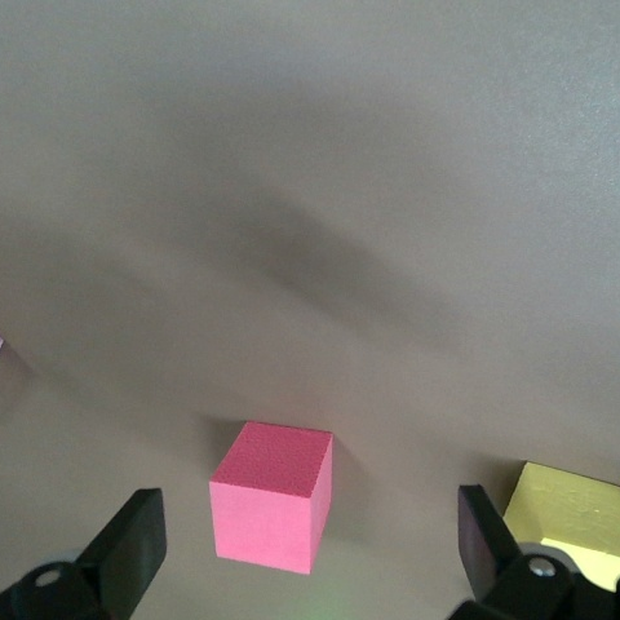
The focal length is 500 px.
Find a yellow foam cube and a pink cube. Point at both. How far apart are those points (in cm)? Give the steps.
Yellow foam cube: pixel (588, 517), depth: about 25.4 cm
Pink cube: pixel (271, 481), depth: about 27.3 cm
Offset in the image plane: about 16.5 cm
Depth offset = 27.3 - 25.4 = 1.9 cm
Total distance = sqrt(offset in the image plane^2 + depth offset^2) = sqrt(16.5^2 + 1.9^2) = 16.6 cm
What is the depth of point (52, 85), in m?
0.28
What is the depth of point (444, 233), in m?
0.26
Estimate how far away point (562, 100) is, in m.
0.23
